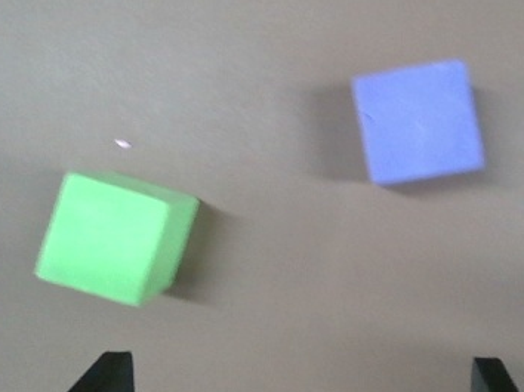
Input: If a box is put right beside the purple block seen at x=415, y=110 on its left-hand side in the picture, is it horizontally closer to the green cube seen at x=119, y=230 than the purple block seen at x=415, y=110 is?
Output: yes
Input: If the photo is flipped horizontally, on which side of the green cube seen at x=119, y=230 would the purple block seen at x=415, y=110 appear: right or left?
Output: left
